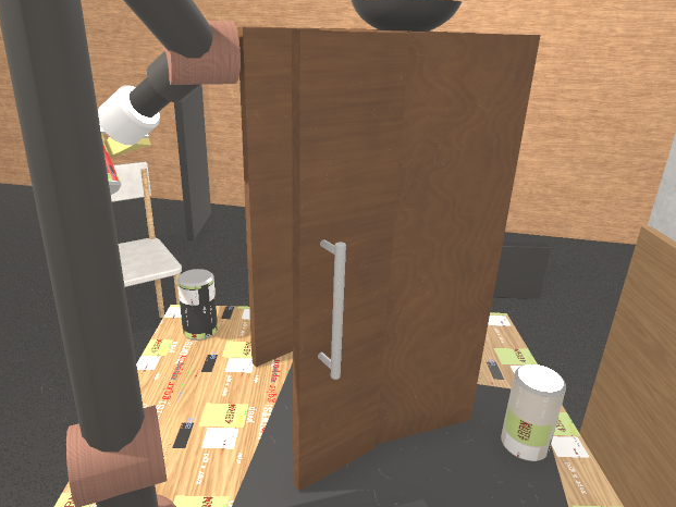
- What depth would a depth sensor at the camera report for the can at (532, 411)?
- Approx. 26.6 in.
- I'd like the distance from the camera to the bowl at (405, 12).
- Approx. 23.5 in.
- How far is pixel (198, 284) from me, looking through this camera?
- Approx. 35.2 in.
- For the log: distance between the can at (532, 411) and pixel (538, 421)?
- Approx. 0.7 in.
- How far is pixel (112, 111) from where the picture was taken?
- Approx. 25.9 in.
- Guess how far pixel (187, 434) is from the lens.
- Approx. 28.8 in.
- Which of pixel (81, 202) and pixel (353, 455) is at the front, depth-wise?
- Pixel (81, 202).
